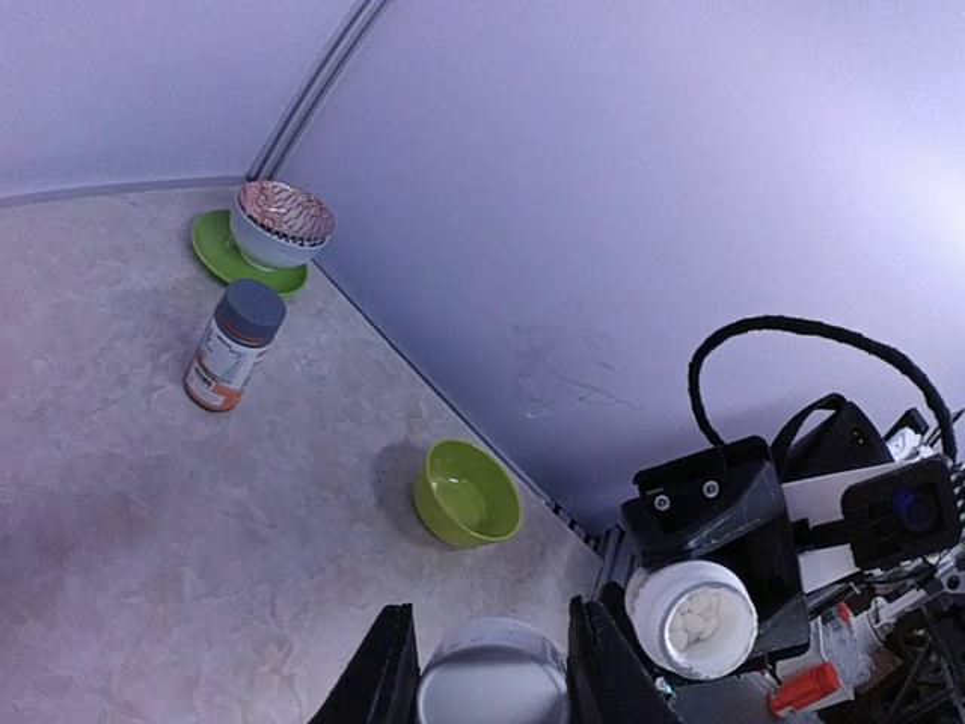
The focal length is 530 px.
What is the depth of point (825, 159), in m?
0.484
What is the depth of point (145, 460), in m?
0.336
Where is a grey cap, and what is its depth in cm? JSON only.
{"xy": [252, 309], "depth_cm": 36.5}
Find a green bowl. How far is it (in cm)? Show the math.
Location: (468, 498)
Edges: (426, 459), (506, 539)
Size in the image = √((506 − 426)² + (539 − 459)²) = 113 px
True size ≈ 10.9 cm
Depth = focal length × true size ÷ size in the image = 530 × 10.9 ÷ 113 = 51.1 cm
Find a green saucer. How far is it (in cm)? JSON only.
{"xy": [213, 240], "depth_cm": 53.6}
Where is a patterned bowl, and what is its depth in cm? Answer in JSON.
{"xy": [282, 210], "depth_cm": 59.0}
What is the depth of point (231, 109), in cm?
58.7
